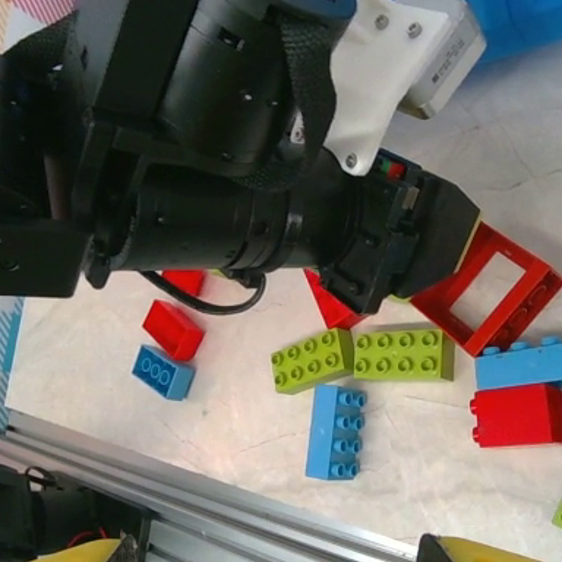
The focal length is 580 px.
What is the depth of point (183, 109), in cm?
17.0
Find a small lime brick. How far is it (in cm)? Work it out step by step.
Pixel: (420, 354)
Edges: (356, 355), (452, 355)
Apparent span = 452 - 356 = 96 px
Physical span ~ 6.4 cm
Distance = focal length * physical span / apparent span = 580 * 6.4 / 96 = 38.7 cm
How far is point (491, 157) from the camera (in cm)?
37.2
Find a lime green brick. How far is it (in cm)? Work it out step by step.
Pixel: (319, 359)
Edges: (274, 375), (351, 347)
Apparent span = sqrt((351 - 274)**2 + (375 - 347)**2) = 82 px
Physical span ~ 6.3 cm
Distance = focal length * physical span / apparent span = 580 * 6.3 / 82 = 44.6 cm
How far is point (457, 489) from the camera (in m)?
0.352
